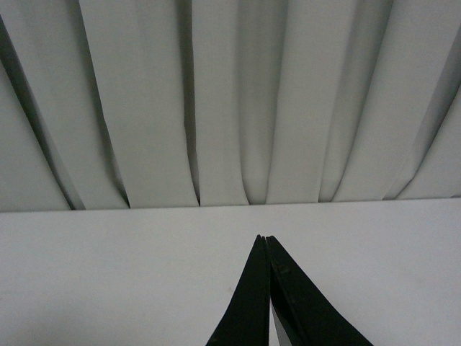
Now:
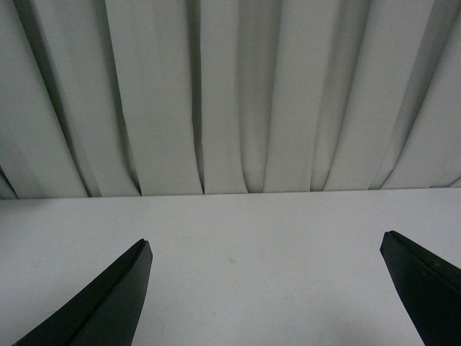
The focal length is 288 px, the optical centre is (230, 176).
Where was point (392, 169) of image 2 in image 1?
[411, 177]
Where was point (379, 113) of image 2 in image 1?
[402, 117]
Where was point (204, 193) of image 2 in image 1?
[199, 205]
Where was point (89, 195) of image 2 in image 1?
[71, 208]
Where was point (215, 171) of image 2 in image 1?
[211, 181]
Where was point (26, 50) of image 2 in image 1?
out of view
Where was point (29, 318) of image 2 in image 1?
out of view
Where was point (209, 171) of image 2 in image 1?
[205, 182]
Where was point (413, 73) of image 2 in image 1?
[443, 69]
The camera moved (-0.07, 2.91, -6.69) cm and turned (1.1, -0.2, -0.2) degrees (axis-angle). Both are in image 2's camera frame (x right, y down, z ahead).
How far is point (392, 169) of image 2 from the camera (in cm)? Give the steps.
Match in image 1: (411, 177)
Lens distortion: small
With the camera's turn undone = (411, 177) rotated by (-1.1, 0.2, 0.2) degrees = (412, 183)
Parallax in x = 412 − 392 = 20 px
Pixels from centre = 412 − 230 = 182 px
Depth = (focal length × move right − pixels from centre × move ahead) ÷ parallax = (288 × (-0.07) − 182 × (-6.69)) ÷ 20 = (-20.16 − (-1217.58)) ÷ 20 = 1197.42 ÷ 20 = 59.9 cm
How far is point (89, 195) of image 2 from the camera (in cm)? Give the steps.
Match in image 1: (71, 208)
Lens distortion: small
With the camera's turn undone = (71, 208) rotated by (-1.1, 0.2, 0.2) degrees = (72, 213)
Parallax in y = 213 − 195 = 18 px
Pixels from centre = 213 − 176 = 37 px
Depth = (focal length × move down − pixels from centre × move ahead) ÷ parallax = (288 × 2.91 − 37 × (-6.69)) ÷ 18 = (838.08 − (-247.53)) ÷ 18 = 1085.61 ÷ 18 = 60.3 cm
